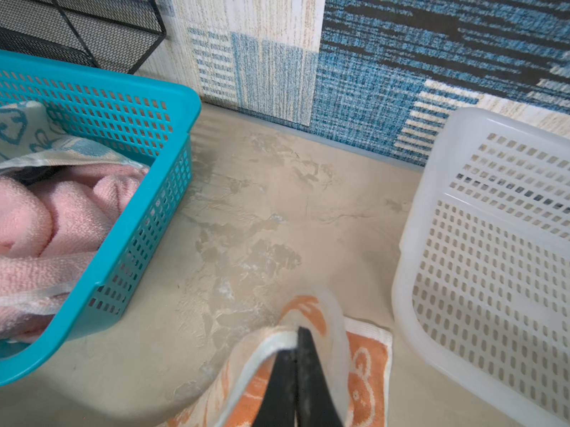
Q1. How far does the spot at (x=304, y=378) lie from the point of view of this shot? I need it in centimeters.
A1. 7.0 cm

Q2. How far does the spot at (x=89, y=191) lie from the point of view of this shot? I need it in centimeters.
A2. 24.9 cm

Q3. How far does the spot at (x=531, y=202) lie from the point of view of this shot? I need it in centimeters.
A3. 27.5 cm

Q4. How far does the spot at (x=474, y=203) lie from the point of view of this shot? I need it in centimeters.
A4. 30.8 cm

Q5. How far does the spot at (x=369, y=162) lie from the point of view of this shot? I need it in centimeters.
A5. 35.7 cm

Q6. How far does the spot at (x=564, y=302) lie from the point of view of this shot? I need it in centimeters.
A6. 25.5 cm

